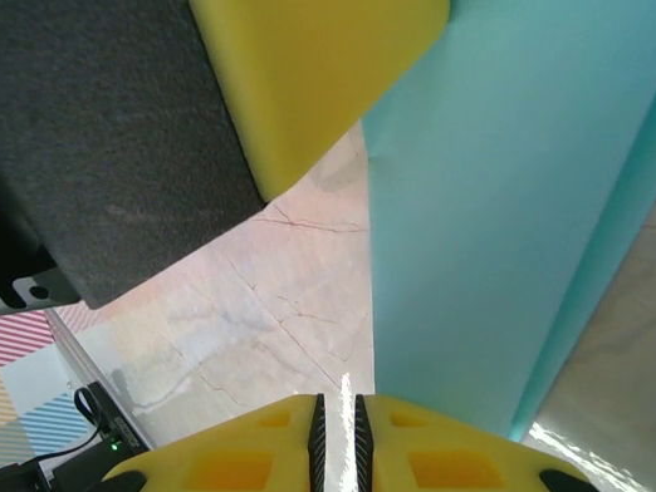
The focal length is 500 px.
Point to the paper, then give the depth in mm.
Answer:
(527,180), 80 mm

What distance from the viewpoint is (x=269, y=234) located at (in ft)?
0.46

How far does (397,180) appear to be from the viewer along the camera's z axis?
9.9 centimetres

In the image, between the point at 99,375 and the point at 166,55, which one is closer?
the point at 166,55

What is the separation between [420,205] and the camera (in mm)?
99

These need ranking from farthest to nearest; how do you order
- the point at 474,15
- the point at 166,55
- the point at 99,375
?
the point at 99,375 → the point at 474,15 → the point at 166,55

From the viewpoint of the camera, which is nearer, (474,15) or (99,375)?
(474,15)

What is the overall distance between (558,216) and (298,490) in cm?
5.5

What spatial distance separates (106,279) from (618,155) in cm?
7.2

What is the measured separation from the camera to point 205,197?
0.06 metres

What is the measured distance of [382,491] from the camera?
0.06 meters

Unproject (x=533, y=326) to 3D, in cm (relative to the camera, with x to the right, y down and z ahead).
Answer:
(3.8, 1.5, 9.1)

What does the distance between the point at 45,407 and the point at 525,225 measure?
0.81m

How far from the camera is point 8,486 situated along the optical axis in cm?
39.0

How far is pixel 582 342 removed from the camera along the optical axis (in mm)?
78

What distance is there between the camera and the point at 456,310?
0.10 m

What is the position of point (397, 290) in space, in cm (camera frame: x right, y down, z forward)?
(1.6, 1.0, 11.2)

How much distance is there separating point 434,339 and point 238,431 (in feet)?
0.17
